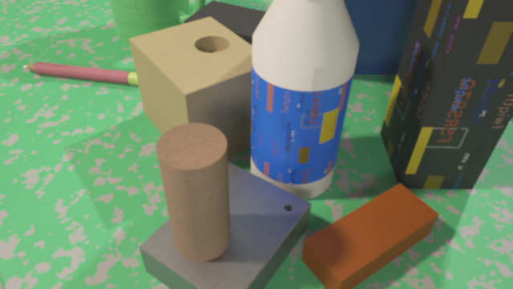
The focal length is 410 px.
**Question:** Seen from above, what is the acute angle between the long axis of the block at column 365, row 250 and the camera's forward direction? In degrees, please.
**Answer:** 55

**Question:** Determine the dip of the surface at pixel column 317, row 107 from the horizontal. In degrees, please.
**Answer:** 90

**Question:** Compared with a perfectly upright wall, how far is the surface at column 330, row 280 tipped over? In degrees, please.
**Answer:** 0

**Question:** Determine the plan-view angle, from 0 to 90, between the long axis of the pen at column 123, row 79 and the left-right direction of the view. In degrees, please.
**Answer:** 10

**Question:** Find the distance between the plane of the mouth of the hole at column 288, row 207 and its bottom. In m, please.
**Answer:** 0.005

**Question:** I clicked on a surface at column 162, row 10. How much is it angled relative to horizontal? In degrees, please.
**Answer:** 88

